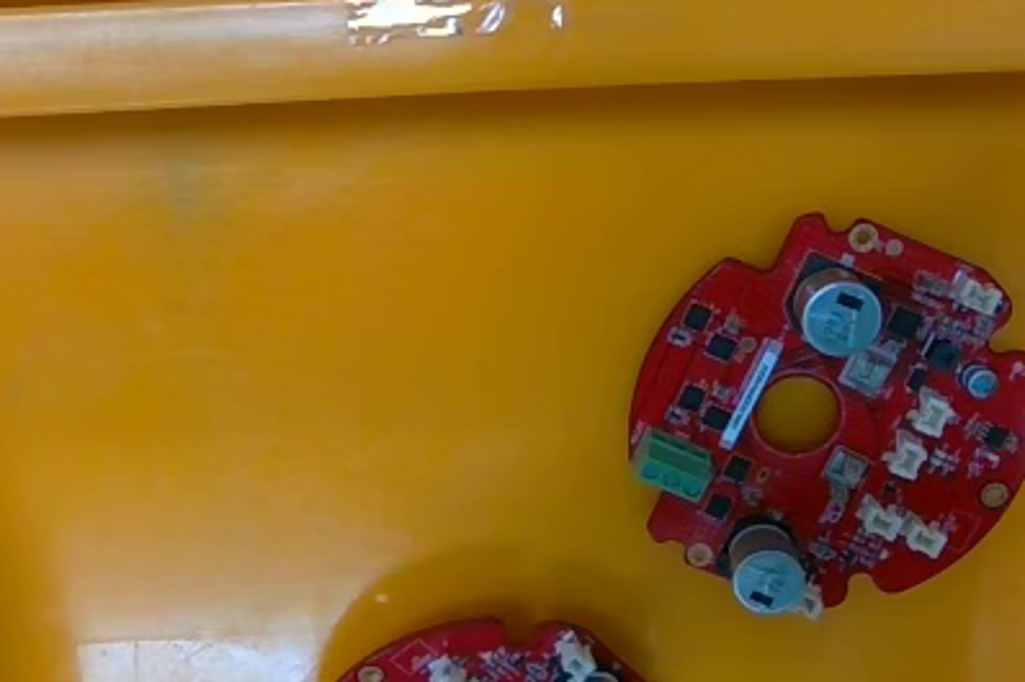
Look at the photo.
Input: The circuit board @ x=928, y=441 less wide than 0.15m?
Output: Yes
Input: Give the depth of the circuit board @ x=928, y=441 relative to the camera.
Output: 0.229m
